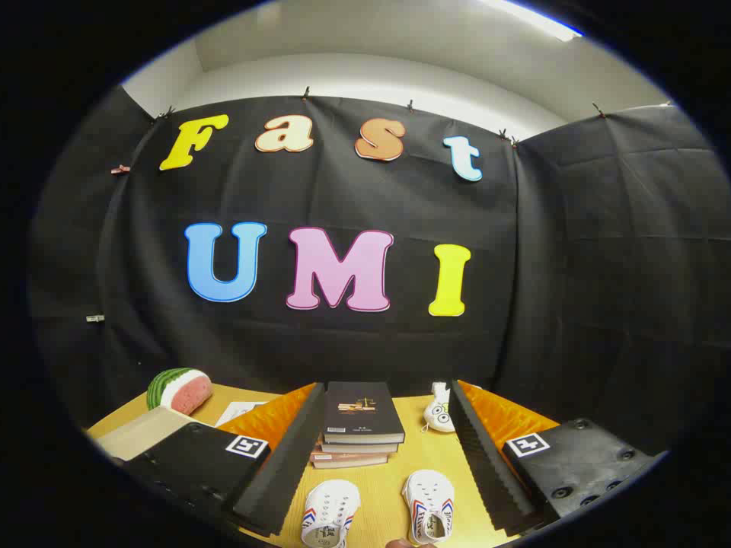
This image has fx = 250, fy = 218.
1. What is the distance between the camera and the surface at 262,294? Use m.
Somewhere near 0.850 metres.
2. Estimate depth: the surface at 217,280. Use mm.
Roughly 825 millimetres from the viewpoint.
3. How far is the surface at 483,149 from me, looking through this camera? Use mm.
I'd estimate 1015 millimetres.
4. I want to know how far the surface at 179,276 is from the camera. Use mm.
Around 798 millimetres.
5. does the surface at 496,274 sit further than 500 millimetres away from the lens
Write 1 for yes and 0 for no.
1
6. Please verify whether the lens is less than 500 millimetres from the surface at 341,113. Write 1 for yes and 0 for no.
0
